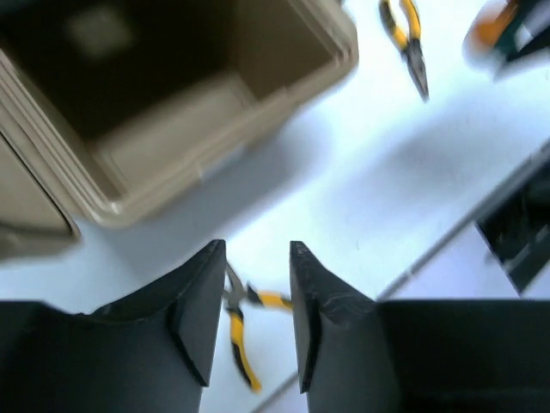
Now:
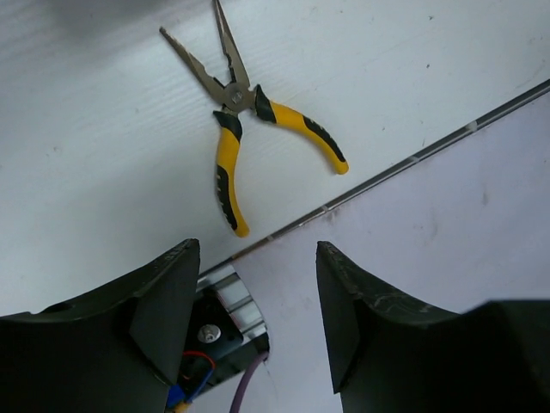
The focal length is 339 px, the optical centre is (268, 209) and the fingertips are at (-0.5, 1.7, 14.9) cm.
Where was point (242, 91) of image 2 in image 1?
[238, 289]
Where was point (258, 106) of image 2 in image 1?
[249, 295]
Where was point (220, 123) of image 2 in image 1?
[229, 313]
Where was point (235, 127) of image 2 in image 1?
[238, 312]
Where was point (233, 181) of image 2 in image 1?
[243, 350]
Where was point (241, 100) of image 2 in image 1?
[238, 294]
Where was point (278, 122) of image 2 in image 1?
[265, 303]
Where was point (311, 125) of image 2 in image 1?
[286, 299]
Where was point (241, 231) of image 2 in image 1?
[255, 387]
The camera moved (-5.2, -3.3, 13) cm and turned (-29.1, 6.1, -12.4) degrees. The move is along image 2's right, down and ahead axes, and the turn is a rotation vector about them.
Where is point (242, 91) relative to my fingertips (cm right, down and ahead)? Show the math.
Same point in image 1: (238, 289)
Lens distortion: small
With the camera's turn undone = (238, 289) rotated by (29.1, -6.1, 12.4) degrees = (202, 101)
Disparity in x = 202 − 242 = -40 px
Pixels from centre = 202 − 268 = -66 px
Depth = (focal length × move right − pixels from centre × move ahead) ÷ disparity = (339 × (-5.2) − (-66) × 13) ÷ (-40) = (-1762.8 − (-858)) ÷ (-40) = -904.8 ÷ (-40) = 22.6 cm
Right of the camera = (x − centre x) × depth ÷ focal length = (242 − 268) × 22.6 ÷ 339 = -1.7 cm
Down from the camera = (y − centre y) × depth ÷ focal length = (91 − 209) × 22.6 ÷ 339 = -7.9 cm
From the fingertips = (right, down, depth) − fingertips = (-1.7, -7.9, 22.6) − (-0.5, 1.7, 14.9) = (-1.2, -9.6, 7.7) cm
Between the fingers? no
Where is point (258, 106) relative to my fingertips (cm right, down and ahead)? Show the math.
Same point in image 1: (249, 295)
Lens distortion: small
With the camera's turn undone = (249, 295) rotated by (29.1, -6.1, 12.4) degrees = (212, 110)
Disparity in x = 212 − 258 = -46 px
Pixels from centre = 212 − 268 = -56 px
Depth = (focal length × move right − pixels from centre × move ahead) ÷ disparity = (339 × (-5.2) − (-56) × 13) ÷ (-46) = (-1762.8 − (-728)) ÷ (-46) = -1034.8 ÷ (-46) = 22.5 cm
Right of the camera = (x − centre x) × depth ÷ focal length = (258 − 268) × 22.5 ÷ 339 = -0.7 cm
Down from the camera = (y − centre y) × depth ÷ focal length = (106 − 209) × 22.5 ÷ 339 = -6.8 cm
From the fingertips = (right, down, depth) − fingertips = (-0.7, -6.8, 22.5) − (-0.5, 1.7, 14.9) = (-0.2, -8.5, 7.6) cm
Between the fingers? no
